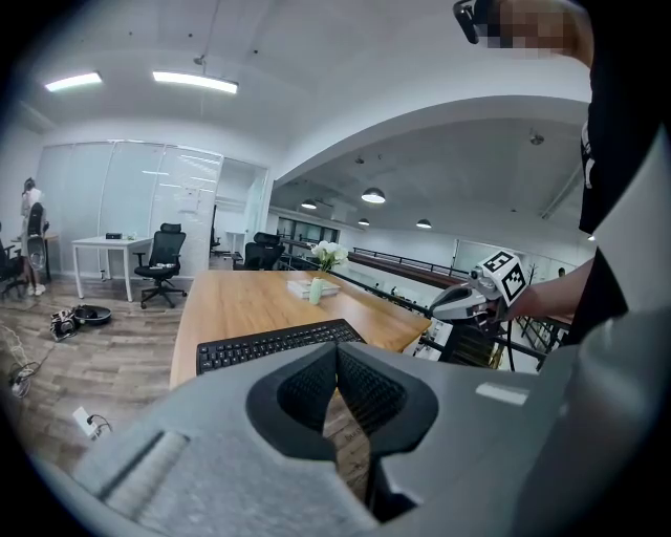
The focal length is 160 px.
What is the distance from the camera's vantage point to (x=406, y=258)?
627.6cm

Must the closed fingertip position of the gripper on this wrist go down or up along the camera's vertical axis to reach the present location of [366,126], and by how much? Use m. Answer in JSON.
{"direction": "up", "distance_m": 1.416}

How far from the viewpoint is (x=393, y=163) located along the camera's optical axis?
10.478 ft

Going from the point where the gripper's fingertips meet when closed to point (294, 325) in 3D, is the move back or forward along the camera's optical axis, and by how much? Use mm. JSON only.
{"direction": "forward", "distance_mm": 422}

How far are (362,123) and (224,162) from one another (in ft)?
9.479

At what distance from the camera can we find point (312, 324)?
48.1cm

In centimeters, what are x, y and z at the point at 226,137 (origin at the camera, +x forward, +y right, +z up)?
(216.5, -205.8, 245.3)

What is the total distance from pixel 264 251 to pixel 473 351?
7.170 feet

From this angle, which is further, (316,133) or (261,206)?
(261,206)

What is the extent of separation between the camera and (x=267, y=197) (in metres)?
2.995

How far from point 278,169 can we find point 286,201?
284.8 cm

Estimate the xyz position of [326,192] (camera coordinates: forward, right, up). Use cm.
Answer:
(599.6, -33.2, 296.1)

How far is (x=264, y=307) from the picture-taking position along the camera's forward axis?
60.8 cm

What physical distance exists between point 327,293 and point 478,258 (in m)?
6.486

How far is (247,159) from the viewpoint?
253.3 centimetres

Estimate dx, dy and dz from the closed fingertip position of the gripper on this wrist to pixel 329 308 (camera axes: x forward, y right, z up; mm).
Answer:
(610, -32, -146)

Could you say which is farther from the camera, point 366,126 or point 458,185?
point 458,185

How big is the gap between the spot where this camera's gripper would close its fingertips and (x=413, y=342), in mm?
611

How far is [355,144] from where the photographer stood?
4.910ft

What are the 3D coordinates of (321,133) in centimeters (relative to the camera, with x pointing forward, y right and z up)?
(185.6, -19.2, 188.4)

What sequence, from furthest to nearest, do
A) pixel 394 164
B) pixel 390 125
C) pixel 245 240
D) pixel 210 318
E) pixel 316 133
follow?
pixel 245 240 → pixel 394 164 → pixel 316 133 → pixel 390 125 → pixel 210 318

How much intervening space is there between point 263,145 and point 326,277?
319.0cm

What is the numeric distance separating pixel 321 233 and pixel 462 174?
17.595 feet

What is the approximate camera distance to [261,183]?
9.972 ft

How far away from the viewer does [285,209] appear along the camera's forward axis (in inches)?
227.36

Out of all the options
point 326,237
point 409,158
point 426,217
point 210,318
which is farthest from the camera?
point 326,237

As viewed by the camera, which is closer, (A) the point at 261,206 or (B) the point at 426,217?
(A) the point at 261,206
